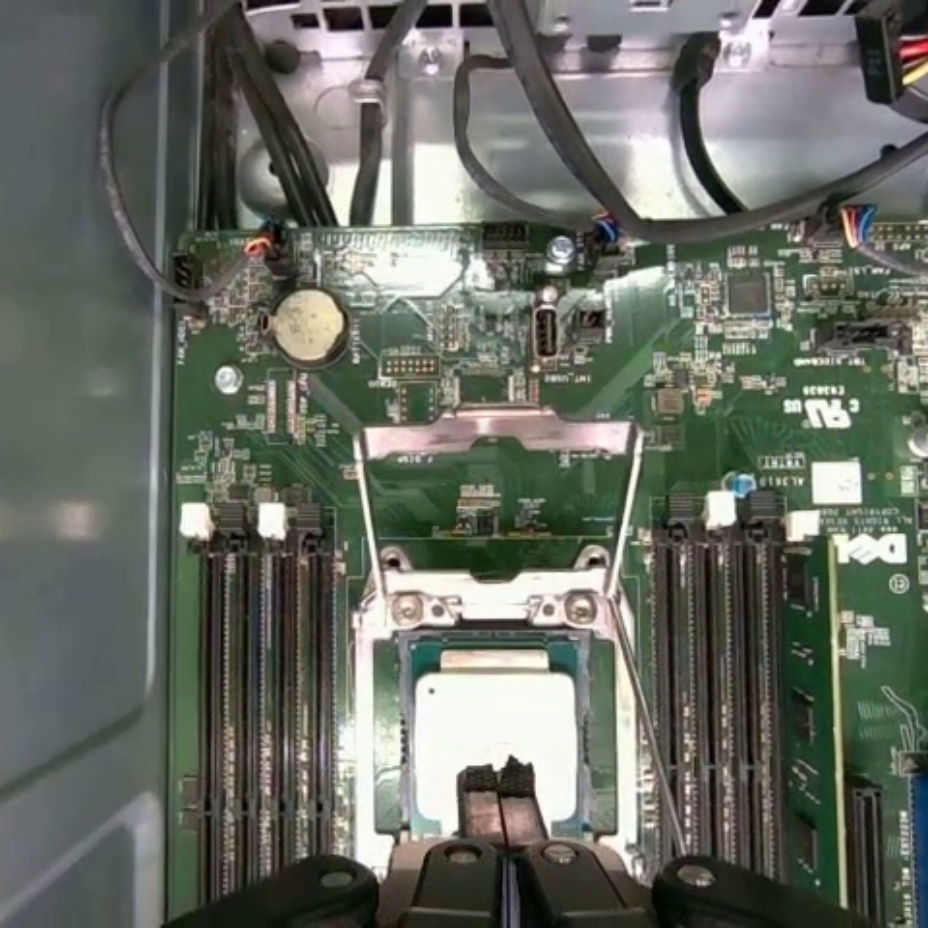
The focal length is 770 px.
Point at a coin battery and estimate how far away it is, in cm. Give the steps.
Pixel: (306, 325)
Edge pixels: (310, 289), (310, 368)
Span in pixels = 368 - 289 = 79 px
True span ≈ 2.2 cm
Distance = focal length * true span / span in pixels = 770 * 2.2 / 79 = 21.4 cm
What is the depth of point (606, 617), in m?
0.20
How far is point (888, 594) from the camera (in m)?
0.21
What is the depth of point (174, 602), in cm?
21.3
